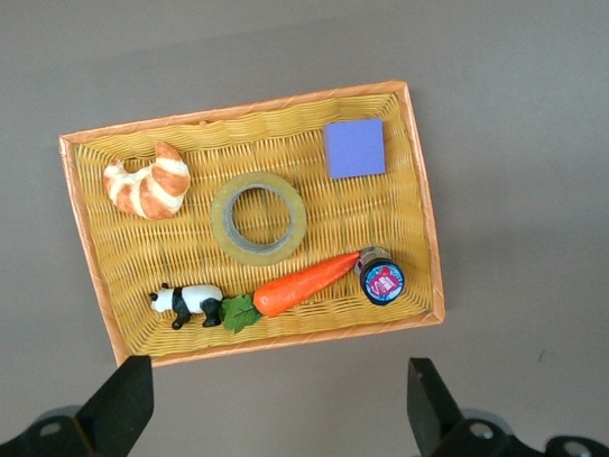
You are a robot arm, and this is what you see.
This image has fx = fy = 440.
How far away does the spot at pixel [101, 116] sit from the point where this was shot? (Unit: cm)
53.5 centimetres
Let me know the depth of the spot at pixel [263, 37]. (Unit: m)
0.523 metres
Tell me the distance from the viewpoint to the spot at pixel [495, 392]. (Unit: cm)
58.8 centimetres
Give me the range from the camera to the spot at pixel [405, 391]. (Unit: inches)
23.1 inches
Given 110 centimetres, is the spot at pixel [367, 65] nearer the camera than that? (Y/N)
Y
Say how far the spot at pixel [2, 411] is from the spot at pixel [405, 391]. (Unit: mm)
541 millimetres
